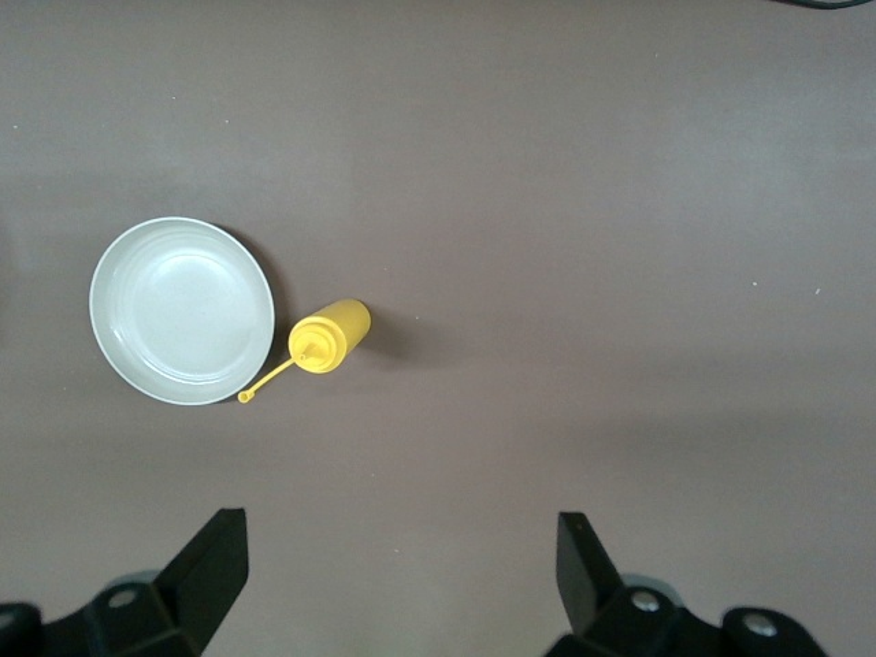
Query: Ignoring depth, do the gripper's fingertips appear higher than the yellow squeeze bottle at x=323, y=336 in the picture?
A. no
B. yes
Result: A
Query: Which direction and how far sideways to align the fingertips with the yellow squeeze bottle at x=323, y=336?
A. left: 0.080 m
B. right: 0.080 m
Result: A
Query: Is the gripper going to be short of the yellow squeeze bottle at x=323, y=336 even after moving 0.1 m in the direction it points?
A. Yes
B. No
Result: A
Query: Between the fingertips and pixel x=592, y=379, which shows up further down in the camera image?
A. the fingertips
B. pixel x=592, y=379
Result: A
